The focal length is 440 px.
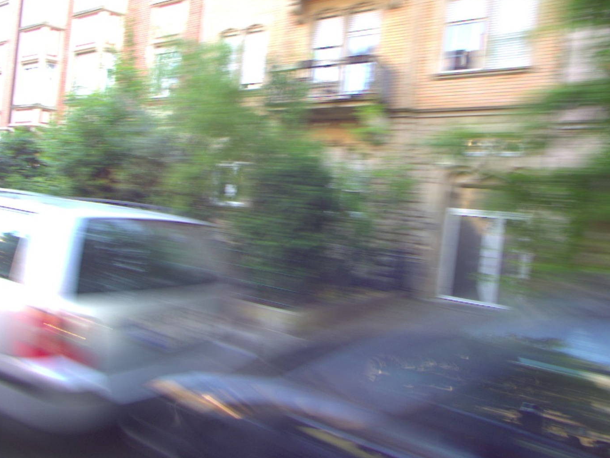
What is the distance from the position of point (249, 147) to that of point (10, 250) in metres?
3.59

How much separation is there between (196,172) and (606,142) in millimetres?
5234

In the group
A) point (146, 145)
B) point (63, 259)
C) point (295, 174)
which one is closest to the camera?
point (63, 259)

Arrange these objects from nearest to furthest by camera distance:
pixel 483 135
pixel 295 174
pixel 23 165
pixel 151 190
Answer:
pixel 483 135
pixel 295 174
pixel 151 190
pixel 23 165

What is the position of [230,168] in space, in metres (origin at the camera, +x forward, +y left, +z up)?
(6.23, 1.06, 0.82)

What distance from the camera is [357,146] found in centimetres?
1203

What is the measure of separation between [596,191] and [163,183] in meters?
6.66

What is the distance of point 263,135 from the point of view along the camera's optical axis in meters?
7.26

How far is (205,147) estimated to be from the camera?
652 cm

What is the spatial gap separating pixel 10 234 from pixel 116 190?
5974 millimetres

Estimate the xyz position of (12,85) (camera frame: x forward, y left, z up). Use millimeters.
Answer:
(21958, 14618, 6915)

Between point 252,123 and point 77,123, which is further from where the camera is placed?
point 77,123

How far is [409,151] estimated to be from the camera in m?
11.3

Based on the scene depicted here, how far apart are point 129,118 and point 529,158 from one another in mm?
7333

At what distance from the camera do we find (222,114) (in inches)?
231

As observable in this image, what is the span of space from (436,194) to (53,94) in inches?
709

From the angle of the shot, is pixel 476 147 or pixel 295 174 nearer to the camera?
pixel 476 147

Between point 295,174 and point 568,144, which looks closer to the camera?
point 568,144

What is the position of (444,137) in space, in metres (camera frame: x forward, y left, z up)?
(4.19, -1.33, 0.84)

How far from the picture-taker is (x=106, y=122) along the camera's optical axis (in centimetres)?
911

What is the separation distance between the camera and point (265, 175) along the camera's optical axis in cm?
611

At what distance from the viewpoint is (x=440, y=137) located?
3.91 metres

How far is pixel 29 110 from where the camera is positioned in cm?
2002
